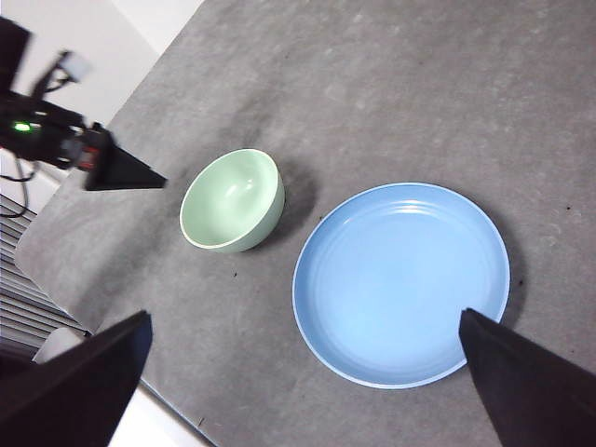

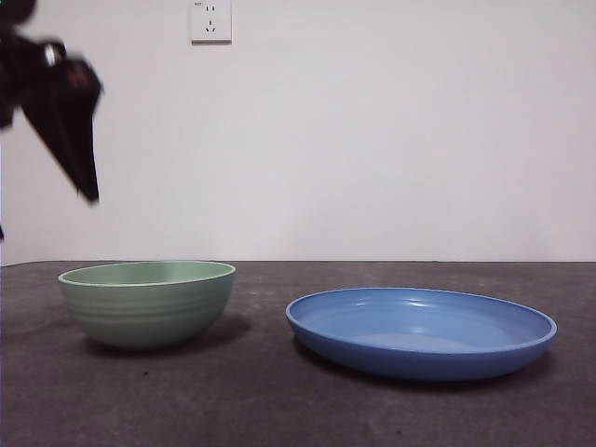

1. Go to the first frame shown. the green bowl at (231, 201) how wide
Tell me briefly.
The width of the green bowl at (231, 201) is 135 millimeters.
